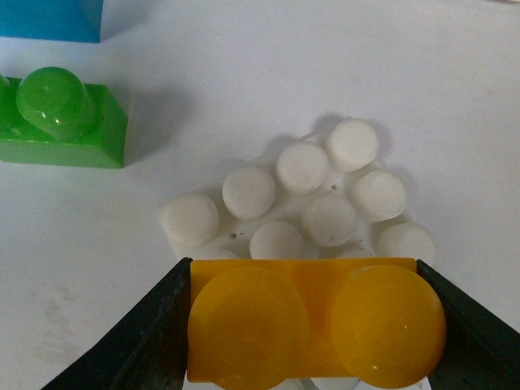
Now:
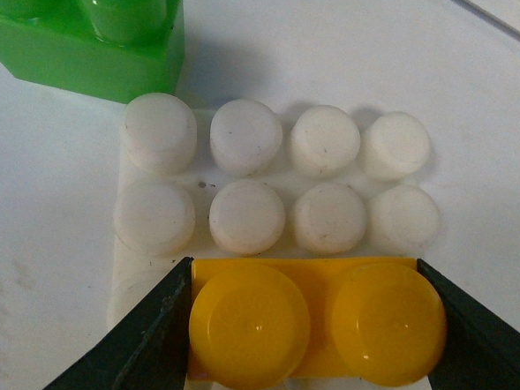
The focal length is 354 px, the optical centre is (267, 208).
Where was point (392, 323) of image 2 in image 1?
moved
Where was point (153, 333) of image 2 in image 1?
on the gripper
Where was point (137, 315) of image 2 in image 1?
on the gripper
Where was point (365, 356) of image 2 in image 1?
moved
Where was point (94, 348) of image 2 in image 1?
on the gripper
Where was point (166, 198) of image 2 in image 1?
hidden
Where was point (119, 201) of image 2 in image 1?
hidden
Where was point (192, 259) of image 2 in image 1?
on the gripper
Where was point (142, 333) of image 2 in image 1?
on the gripper
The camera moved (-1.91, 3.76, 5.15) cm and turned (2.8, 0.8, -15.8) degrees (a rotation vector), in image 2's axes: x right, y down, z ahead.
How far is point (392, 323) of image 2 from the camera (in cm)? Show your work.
Match in image 1: it moved, so can't triangulate
Estimated depth ≈ 7.4 cm
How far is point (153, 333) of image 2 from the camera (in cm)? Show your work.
Match in image 1: it moves with the camera, so can't triangulate
Estimated depth ≈ 6.9 cm
